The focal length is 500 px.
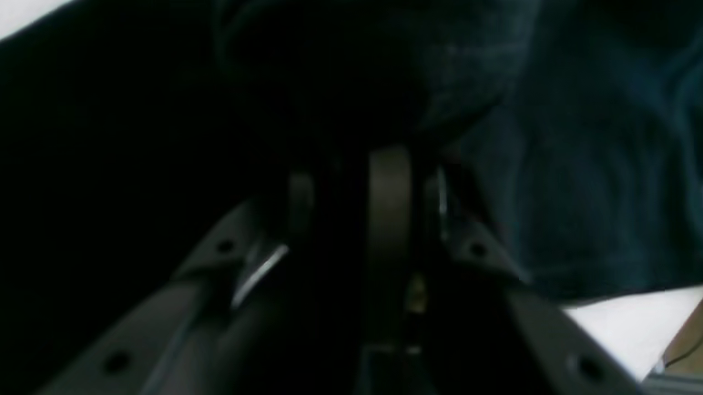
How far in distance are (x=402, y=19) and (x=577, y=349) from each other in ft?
0.228

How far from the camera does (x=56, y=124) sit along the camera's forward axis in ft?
0.492

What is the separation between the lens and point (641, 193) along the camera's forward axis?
265 millimetres

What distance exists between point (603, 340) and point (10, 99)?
26.8 centimetres

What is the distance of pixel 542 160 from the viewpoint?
0.245m

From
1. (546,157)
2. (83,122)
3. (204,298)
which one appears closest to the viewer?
(204,298)

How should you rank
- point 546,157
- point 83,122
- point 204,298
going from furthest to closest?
point 546,157
point 83,122
point 204,298

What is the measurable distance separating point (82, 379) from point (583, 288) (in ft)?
0.771

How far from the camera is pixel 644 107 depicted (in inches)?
10.66

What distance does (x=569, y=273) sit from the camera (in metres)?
0.239

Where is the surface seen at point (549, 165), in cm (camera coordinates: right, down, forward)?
(9.9, -1.6, 24.6)

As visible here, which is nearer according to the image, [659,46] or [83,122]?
[83,122]

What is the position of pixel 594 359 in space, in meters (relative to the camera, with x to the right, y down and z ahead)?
(0.031, 0.021, 0.063)

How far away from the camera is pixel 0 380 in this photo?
12.8cm

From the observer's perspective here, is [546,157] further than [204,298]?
Yes

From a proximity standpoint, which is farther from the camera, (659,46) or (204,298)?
(659,46)

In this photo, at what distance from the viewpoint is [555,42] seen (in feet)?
0.861

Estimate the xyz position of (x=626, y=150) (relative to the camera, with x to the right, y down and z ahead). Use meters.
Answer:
(0.149, -0.025, 0.265)

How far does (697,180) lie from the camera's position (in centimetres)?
28.2

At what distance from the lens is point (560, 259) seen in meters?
0.238

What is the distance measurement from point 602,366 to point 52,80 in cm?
16.3
